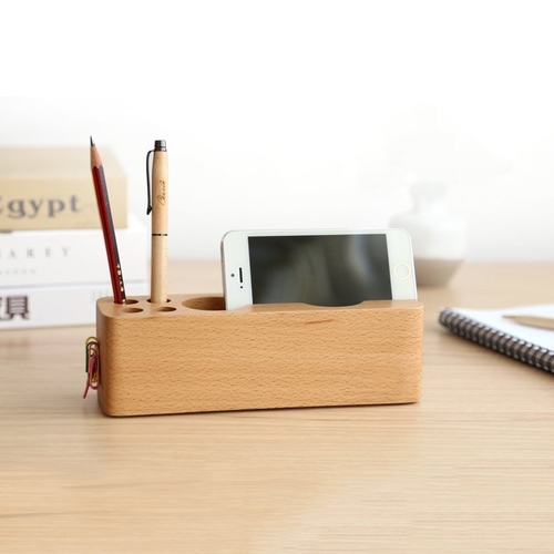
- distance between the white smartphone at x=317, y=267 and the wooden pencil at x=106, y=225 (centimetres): 13.8
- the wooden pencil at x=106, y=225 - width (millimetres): 6
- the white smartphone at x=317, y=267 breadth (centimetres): 4.9
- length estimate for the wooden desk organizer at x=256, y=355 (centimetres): 19.8
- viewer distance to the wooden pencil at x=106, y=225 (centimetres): 89.9
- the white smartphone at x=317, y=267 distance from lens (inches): 36.3
